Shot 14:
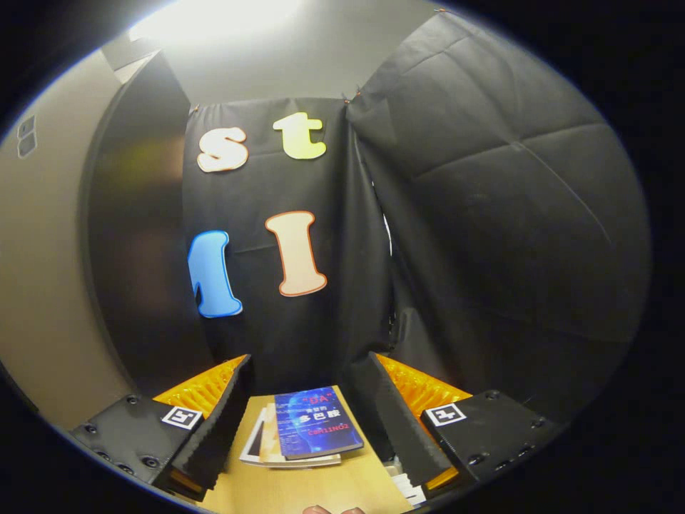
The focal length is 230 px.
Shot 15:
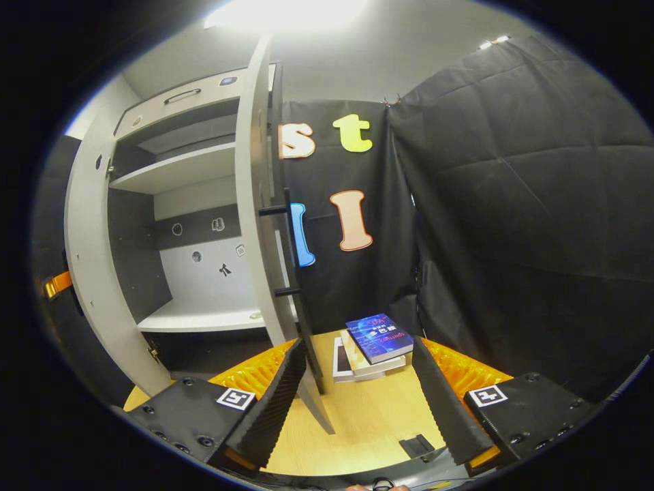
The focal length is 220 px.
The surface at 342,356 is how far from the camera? 67.6 cm
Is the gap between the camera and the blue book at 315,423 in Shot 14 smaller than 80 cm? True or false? true
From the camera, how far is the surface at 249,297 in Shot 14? 69.8 cm
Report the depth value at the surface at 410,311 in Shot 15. 103.2 cm
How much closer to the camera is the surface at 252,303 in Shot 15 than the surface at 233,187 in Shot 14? 12.0 cm
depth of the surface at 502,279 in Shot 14 37.4 cm
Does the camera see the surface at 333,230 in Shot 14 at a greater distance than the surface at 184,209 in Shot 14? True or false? true
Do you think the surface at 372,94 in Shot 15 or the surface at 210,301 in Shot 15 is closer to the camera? the surface at 210,301 in Shot 15
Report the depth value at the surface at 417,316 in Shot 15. 102.0 cm
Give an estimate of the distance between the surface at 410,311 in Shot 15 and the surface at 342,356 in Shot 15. 52.8 cm
